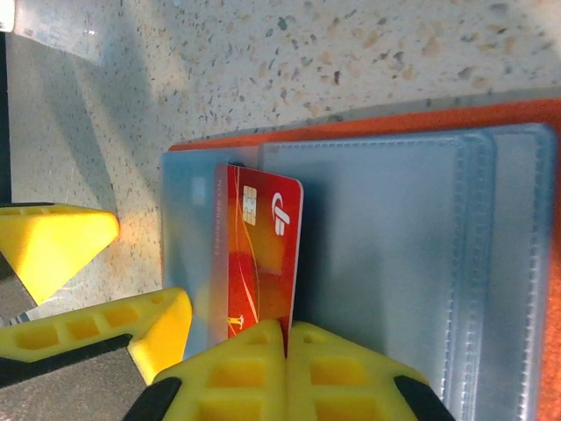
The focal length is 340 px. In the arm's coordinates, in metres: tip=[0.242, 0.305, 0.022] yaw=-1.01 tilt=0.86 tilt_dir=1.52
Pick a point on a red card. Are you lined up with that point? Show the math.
Red card: at (263, 254)
Spot straight below the gripper: (317, 328)
Offset right in the image ≈ -0.007 m
Offset up in the image ≈ 0.023 m
Image right, in the arm's axes = (cos(yaw), sin(yaw)) = (cos(-1.01), sin(-1.01)) = (0.532, -0.847)
Image up, in the arm's axes = (-sin(yaw), cos(yaw)) = (0.847, 0.532)
Move = offset right × image right + offset up × image up = -0.007 × (0.532, -0.847) + 0.023 × (0.847, 0.532) = (0.016, 0.018) m
Target = tip + move = (0.242, 0.305) + (0.016, 0.018) = (0.258, 0.323) m
Distance to move = √(0.016² + 0.018²) = 0.024 m
Lined up (within 0.02 m)? 0.024 ≥ 0.02, so no
